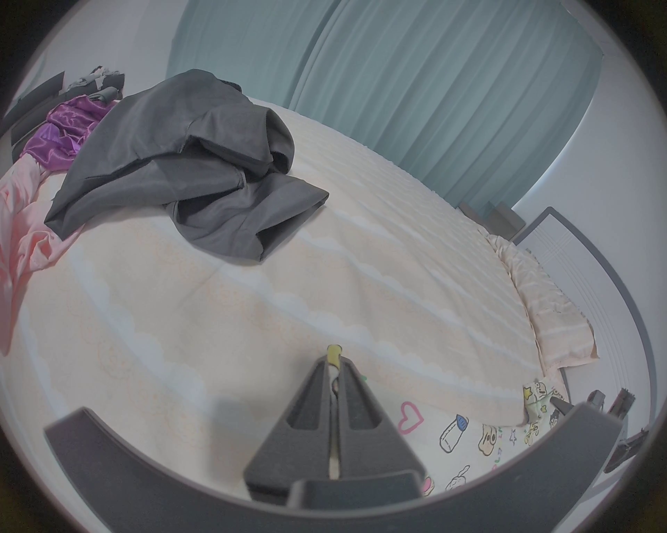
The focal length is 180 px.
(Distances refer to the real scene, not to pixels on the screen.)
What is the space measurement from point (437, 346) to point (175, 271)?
0.764ft

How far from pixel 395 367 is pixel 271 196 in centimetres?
16.8

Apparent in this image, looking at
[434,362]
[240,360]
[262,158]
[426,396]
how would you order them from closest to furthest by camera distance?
1. [240,360]
2. [426,396]
3. [434,362]
4. [262,158]

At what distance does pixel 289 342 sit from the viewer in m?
0.106

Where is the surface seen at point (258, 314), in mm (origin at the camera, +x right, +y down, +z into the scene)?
(-47, 31, 110)

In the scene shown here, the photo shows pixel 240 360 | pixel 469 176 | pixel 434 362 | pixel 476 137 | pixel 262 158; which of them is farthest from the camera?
pixel 469 176

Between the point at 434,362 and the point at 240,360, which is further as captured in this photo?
the point at 434,362

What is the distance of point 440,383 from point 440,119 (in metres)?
1.343

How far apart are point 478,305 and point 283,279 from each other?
1.055 feet

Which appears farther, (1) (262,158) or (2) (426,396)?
(1) (262,158)

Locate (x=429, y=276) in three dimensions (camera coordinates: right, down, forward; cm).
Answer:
(13.4, 1.3, 22.9)

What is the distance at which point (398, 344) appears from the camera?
0.456 ft

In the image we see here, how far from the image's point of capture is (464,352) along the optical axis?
0.546 ft

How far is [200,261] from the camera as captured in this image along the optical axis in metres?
0.113

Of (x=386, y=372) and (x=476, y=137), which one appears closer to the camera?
(x=386, y=372)

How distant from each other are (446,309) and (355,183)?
27.7 centimetres

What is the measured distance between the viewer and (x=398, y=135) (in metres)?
0.945

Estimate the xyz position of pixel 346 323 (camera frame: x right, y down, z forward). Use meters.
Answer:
(0.011, 0.043, 0.132)

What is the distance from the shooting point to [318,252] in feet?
0.550

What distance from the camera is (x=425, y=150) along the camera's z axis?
962mm

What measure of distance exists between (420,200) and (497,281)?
343 mm

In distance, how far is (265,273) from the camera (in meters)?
0.131

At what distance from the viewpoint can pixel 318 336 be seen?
4.54 inches
